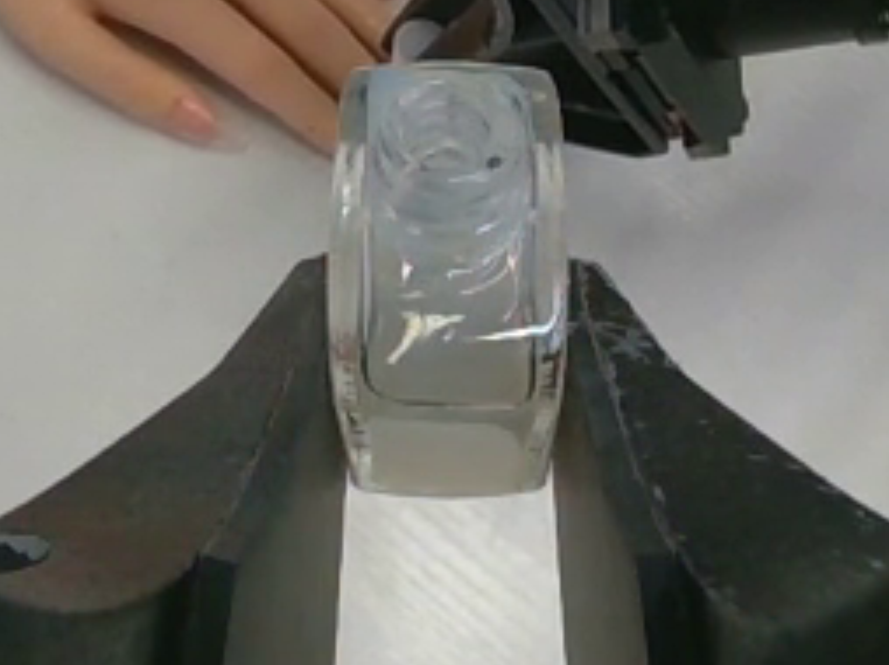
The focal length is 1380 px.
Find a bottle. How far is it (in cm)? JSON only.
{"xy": [449, 271], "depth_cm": 11.9}
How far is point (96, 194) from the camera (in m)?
0.405
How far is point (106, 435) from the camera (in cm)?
37.9
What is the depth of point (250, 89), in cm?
40.6
